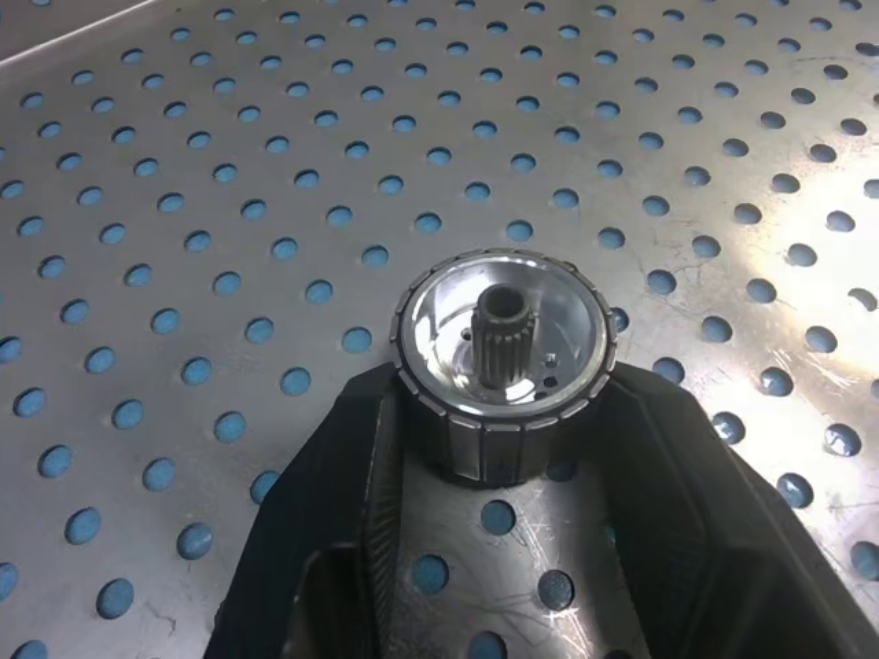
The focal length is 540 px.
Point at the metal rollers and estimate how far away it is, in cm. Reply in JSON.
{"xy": [500, 361], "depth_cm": 9.1}
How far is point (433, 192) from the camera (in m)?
0.131
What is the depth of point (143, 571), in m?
0.093
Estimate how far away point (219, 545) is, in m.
0.095
